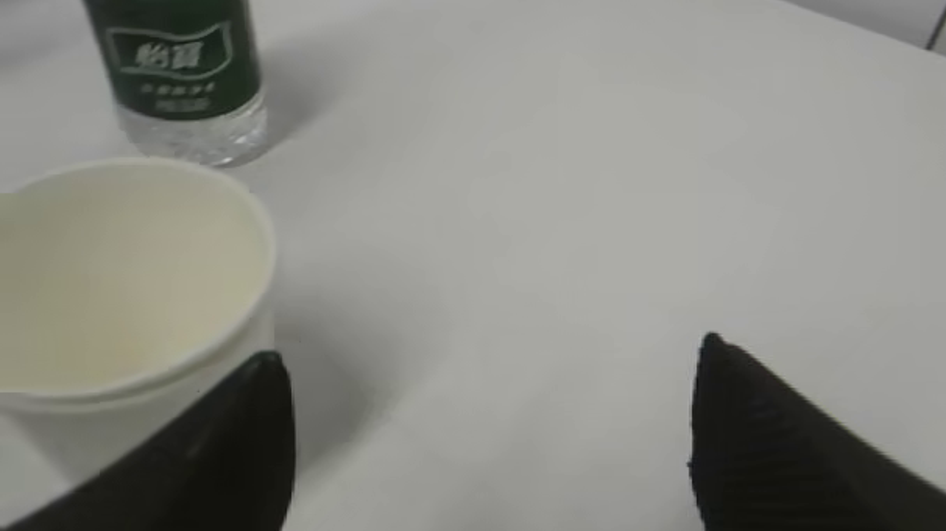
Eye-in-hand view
The forward distance from the fingertips along the gripper's axis to the cup is 4 inches.
To grasp the cup, the jaws have to slide left.
